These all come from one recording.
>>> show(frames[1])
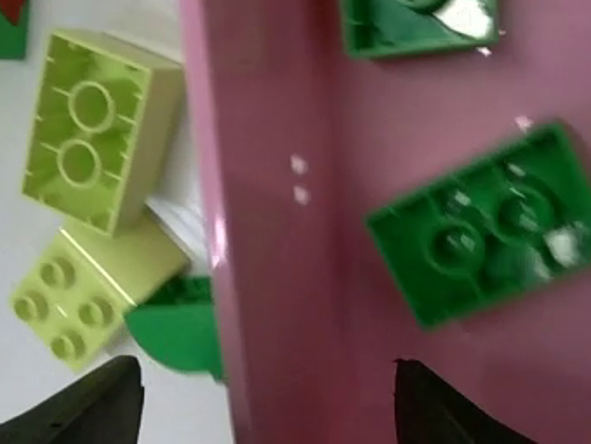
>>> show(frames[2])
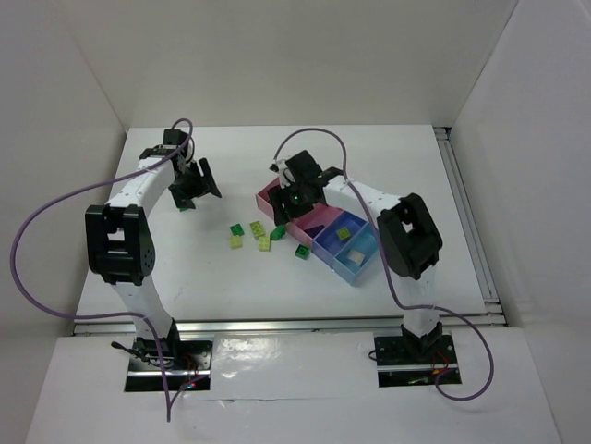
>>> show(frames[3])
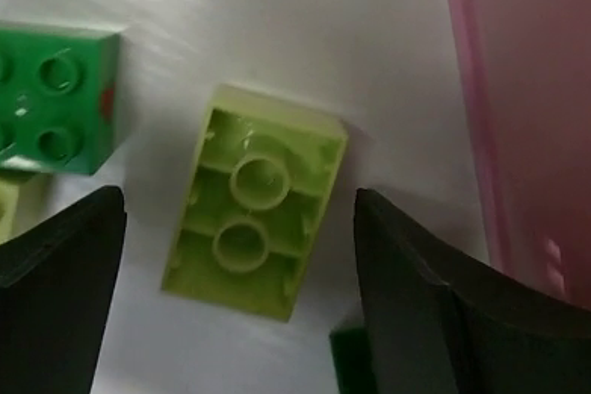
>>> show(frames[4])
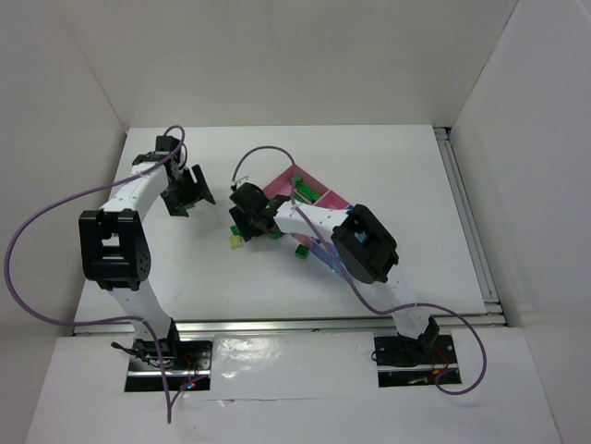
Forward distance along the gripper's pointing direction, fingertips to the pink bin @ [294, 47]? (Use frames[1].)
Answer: 50 mm.
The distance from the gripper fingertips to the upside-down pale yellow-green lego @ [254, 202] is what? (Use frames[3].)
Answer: 17 mm.
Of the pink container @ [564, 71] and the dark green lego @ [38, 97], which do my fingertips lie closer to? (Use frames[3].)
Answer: The dark green lego.
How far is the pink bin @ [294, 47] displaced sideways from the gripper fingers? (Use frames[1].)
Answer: 6 mm to the right.
